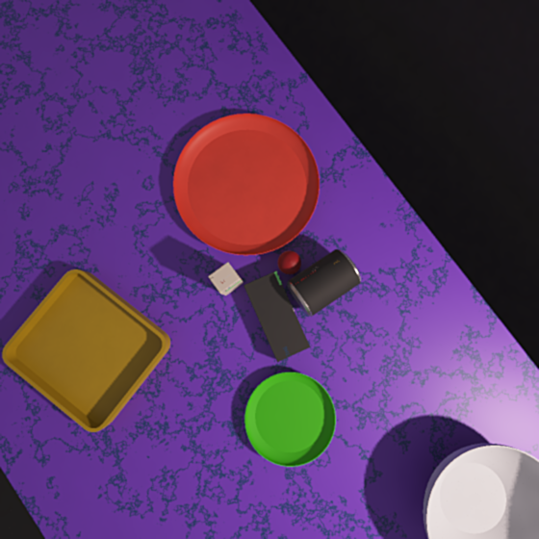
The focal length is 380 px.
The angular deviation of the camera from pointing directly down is 6°.
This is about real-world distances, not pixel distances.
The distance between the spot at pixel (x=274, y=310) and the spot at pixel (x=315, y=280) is 9.1cm.
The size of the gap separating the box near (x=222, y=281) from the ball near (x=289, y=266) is 6.9cm.
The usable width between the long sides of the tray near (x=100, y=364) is 18.9cm.
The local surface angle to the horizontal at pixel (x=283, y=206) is 0°.
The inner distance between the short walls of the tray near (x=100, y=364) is 21.0cm.
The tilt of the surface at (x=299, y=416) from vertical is 90°.
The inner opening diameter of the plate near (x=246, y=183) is 26.5cm.
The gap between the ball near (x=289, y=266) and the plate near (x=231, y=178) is 1.1cm.
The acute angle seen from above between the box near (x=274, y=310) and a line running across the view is 66°.
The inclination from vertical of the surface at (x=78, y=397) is 90°.
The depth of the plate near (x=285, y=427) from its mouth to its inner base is 1.6cm.
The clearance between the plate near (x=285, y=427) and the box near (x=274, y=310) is 2.1cm.
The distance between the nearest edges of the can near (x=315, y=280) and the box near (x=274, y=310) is 0.7cm.
